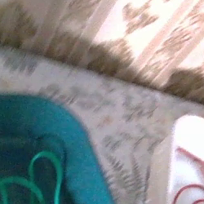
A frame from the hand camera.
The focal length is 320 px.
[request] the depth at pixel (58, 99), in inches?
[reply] 15.3 inches from the camera.
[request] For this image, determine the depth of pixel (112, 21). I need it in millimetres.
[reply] I'd estimate 406 millimetres.
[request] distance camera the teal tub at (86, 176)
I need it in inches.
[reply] 11.1 inches, roughly.
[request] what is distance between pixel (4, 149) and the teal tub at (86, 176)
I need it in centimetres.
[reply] It's about 8.8 centimetres.
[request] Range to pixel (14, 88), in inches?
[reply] 14.4 inches or so.
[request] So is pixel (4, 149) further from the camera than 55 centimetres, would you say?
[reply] No.
